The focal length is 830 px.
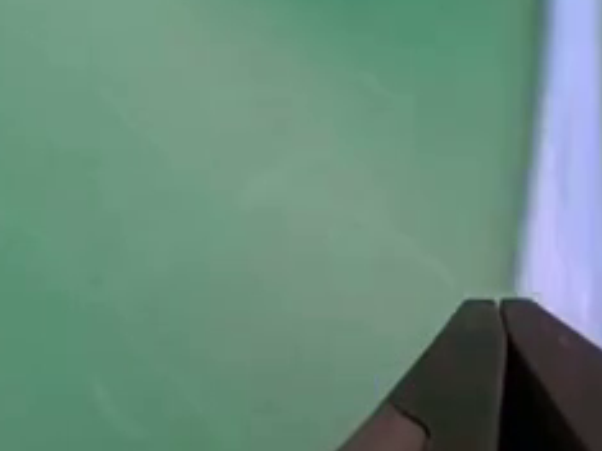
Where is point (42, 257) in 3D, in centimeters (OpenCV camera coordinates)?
(-4.1, 0.5, 14.1)

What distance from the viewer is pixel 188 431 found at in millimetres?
128

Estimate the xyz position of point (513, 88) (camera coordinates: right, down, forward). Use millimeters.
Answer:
(37, -24, 140)

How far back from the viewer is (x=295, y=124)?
0.472 feet

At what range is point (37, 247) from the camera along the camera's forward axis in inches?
5.60

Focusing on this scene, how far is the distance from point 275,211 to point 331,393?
0.031m

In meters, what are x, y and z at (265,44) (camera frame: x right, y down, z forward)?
(-0.006, -0.033, 0.151)

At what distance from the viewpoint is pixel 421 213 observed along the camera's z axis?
13.4 cm

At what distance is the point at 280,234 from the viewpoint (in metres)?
0.137

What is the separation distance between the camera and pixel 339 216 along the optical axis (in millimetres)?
136

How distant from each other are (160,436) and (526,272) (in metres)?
0.061

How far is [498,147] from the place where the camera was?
0.448 ft

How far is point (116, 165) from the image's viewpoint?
146 mm

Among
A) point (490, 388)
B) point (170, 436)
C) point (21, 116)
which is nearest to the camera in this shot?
point (490, 388)

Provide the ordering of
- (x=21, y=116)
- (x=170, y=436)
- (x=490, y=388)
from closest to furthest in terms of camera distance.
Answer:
(x=490, y=388)
(x=170, y=436)
(x=21, y=116)

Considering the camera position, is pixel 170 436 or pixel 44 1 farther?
pixel 44 1

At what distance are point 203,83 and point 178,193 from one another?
2.1cm

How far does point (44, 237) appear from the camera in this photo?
143 millimetres

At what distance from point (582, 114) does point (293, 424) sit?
7.0 cm

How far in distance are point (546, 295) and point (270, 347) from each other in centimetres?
4.4

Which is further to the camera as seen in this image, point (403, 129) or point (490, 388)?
point (403, 129)

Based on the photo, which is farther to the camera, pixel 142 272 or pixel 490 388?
pixel 142 272
